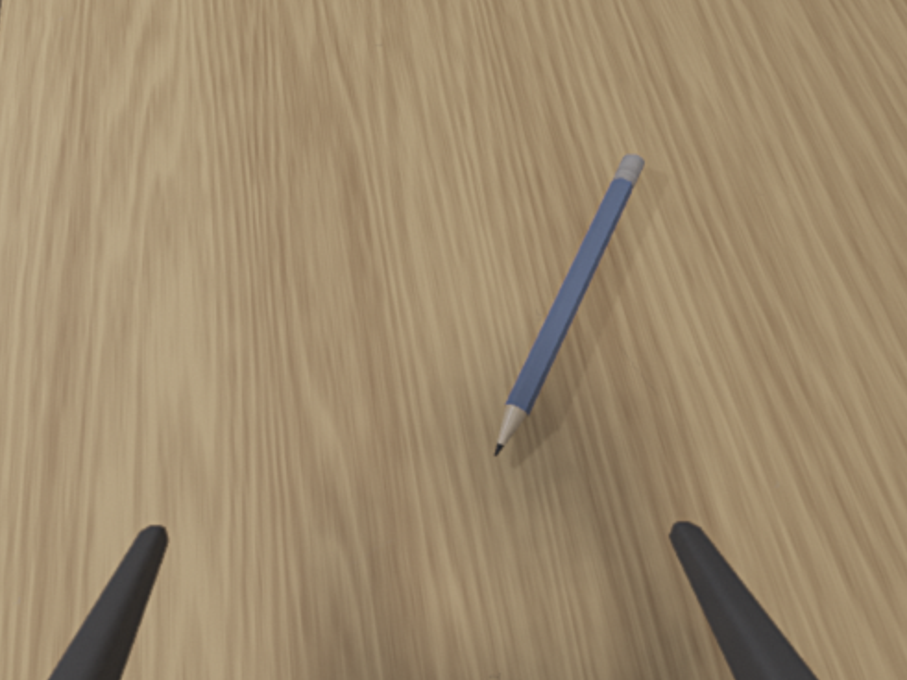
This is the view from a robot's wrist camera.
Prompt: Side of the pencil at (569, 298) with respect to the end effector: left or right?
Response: Right.

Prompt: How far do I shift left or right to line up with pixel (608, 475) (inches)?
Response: Right: 2.9 inches.

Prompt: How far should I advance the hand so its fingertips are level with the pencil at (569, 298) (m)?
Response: 0.124 meters.

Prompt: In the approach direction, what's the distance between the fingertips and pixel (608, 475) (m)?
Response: 0.080 meters.

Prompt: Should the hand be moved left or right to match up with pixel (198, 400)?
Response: Left.

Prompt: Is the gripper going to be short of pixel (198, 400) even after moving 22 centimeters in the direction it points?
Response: No.

